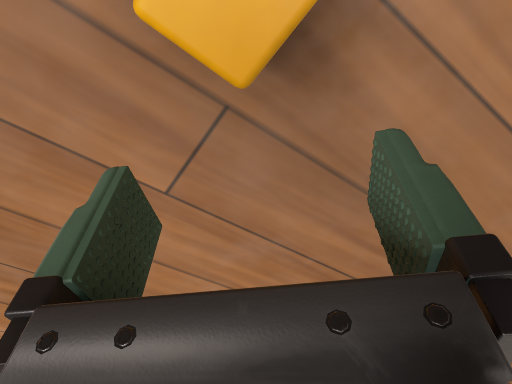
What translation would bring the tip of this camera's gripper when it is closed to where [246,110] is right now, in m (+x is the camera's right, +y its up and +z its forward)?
(-0.006, 0.052, 0.079)

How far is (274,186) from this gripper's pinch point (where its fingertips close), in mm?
128

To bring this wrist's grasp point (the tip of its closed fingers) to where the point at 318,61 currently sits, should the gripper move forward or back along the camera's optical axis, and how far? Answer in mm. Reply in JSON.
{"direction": "forward", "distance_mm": 57}

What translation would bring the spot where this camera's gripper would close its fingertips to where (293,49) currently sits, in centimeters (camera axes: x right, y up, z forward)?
(2.3, 8.1, 5.2)

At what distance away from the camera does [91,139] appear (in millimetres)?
227

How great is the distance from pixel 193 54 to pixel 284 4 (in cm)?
4.2

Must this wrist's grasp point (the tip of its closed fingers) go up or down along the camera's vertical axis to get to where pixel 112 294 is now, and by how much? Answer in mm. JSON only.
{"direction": "down", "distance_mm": 37}

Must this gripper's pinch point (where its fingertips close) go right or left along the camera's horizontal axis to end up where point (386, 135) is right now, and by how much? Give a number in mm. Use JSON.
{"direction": "right", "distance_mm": 47}

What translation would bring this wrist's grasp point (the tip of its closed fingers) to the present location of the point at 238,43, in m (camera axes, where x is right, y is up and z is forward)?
(-0.006, 0.058, -0.003)

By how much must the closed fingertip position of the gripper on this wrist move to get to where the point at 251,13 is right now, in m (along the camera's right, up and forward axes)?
(-0.001, 0.066, -0.010)

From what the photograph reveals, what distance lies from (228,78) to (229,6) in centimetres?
2.9

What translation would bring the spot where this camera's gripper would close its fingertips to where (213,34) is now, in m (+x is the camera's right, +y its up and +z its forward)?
(-0.016, 0.061, -0.005)

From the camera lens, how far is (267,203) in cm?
27.2

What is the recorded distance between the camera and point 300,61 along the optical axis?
188 millimetres

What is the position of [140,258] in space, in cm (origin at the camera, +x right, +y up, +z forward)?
(-4.6, -2.7, 12.5)

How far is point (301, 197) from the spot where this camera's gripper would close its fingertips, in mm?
142

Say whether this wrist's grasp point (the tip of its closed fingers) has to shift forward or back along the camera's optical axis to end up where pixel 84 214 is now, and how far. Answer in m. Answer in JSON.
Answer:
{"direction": "back", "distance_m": 0.026}

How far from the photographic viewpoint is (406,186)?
90 mm

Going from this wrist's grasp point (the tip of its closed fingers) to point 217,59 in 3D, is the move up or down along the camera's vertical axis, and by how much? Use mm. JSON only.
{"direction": "up", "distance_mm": 53}

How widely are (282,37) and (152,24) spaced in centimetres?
5.3
